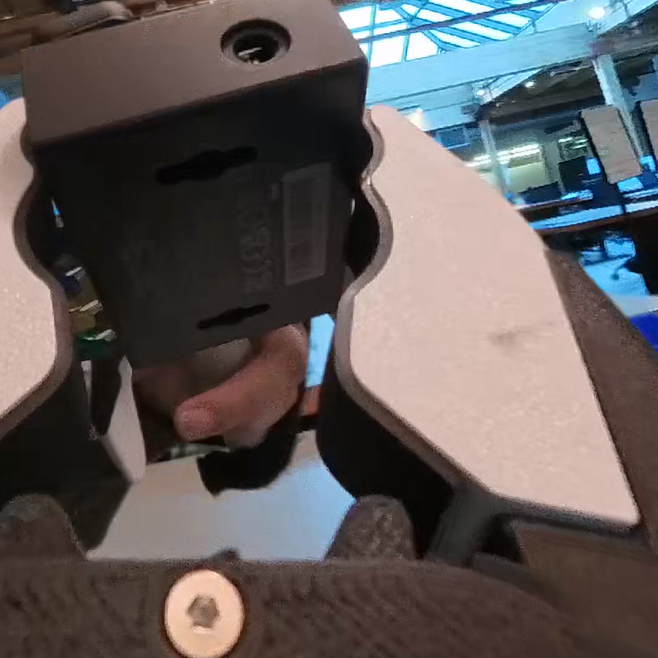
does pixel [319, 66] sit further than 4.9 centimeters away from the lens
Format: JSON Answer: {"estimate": true}
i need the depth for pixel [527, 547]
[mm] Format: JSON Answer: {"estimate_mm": 70}
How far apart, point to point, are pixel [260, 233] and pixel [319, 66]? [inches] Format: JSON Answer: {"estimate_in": 1.4}
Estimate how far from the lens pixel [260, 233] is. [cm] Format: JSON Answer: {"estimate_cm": 12.3}
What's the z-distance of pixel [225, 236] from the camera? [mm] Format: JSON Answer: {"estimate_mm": 120}
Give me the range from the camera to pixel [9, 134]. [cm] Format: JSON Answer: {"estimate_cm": 10.1}
